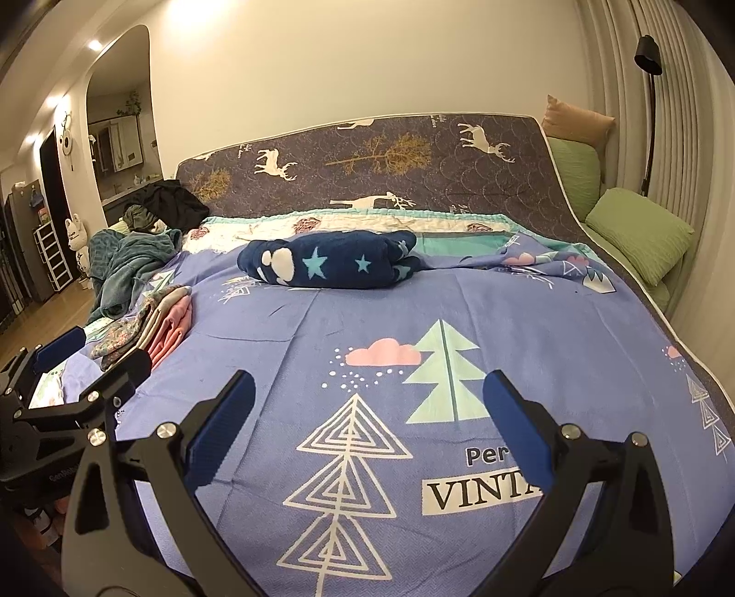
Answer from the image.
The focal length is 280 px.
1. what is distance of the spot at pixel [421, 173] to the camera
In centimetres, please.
About 105.6 cm
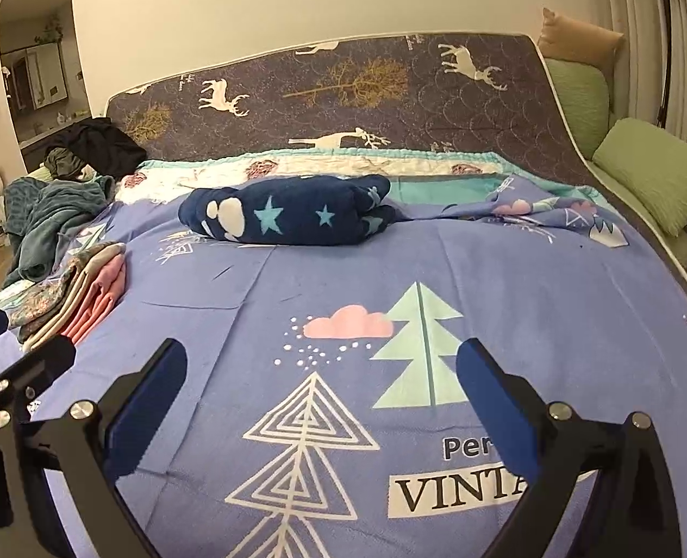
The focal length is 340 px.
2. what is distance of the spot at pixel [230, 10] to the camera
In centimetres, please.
About 102.7 cm
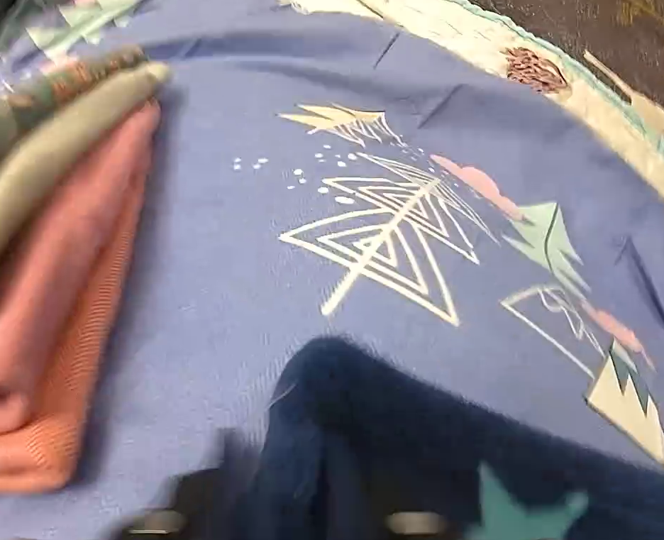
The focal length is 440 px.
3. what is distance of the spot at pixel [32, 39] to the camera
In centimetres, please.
About 36.0 cm
